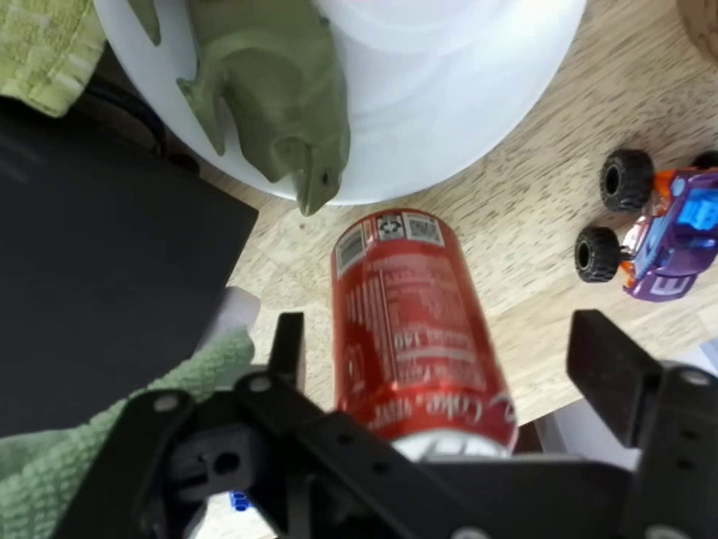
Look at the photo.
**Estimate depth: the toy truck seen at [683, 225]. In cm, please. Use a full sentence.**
Looking through the camera, the toy truck seen at [683, 225] is about 23.3 cm away.

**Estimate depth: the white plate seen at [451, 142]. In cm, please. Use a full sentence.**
Looking through the camera, the white plate seen at [451, 142] is about 23.2 cm away.

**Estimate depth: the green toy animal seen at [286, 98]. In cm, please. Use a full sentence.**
Looking through the camera, the green toy animal seen at [286, 98] is about 18.8 cm away.

